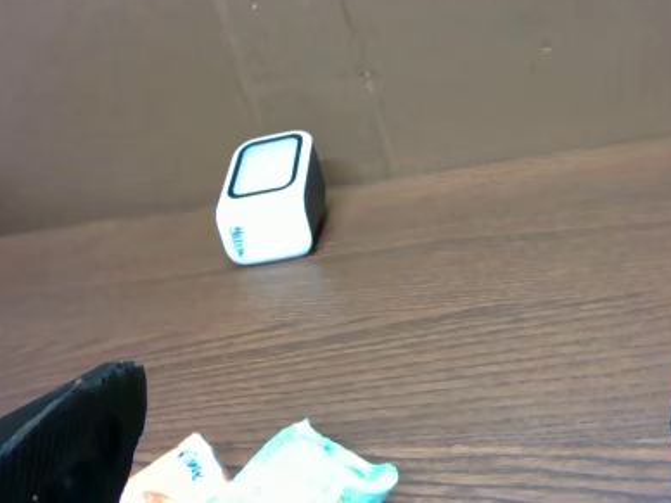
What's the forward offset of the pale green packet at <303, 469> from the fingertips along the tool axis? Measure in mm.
125 millimeters
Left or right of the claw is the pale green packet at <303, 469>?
Left
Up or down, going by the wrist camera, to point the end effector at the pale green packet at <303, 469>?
Down
